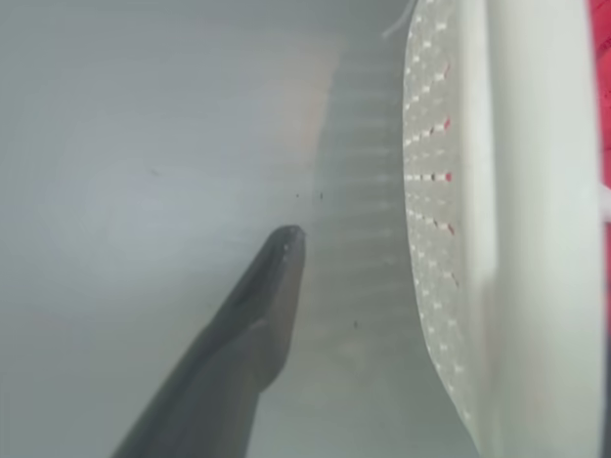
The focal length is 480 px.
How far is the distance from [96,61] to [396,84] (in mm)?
138

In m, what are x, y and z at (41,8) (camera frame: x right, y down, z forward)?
(-0.116, -0.099, 0.233)

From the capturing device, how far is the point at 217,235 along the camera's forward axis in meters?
0.239

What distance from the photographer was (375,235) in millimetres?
233

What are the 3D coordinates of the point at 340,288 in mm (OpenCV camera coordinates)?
(18, 30, 238)

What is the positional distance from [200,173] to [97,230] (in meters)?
0.052

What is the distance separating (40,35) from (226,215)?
0.114 meters

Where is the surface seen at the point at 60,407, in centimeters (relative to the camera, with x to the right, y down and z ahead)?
(-10.8, 8.1, 24.3)

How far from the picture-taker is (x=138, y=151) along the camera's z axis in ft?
0.777

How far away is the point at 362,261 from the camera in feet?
0.771

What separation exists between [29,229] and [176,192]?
0.064 metres

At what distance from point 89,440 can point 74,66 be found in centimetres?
17.0

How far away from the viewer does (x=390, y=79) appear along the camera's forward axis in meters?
0.232

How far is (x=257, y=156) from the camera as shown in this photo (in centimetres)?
23.6

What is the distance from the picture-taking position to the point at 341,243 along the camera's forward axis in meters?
0.236

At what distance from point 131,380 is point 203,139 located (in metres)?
0.116

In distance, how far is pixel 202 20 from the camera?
233 mm

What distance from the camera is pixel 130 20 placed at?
0.233 meters
